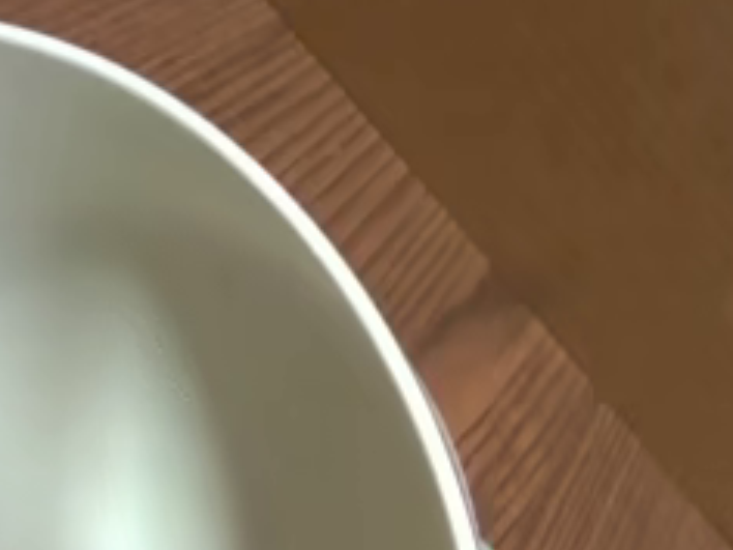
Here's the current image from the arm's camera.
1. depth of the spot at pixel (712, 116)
31.9 centimeters.
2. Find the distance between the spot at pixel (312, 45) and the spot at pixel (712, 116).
14.7 centimeters.
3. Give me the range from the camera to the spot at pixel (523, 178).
36.6 centimeters.
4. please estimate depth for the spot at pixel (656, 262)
35.7 centimeters.
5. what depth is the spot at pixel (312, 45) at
38.0 centimeters.
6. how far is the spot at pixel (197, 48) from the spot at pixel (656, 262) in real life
17.5 centimeters.
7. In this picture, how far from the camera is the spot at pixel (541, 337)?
39.2 centimeters.
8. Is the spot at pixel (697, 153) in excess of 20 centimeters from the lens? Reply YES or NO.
YES.
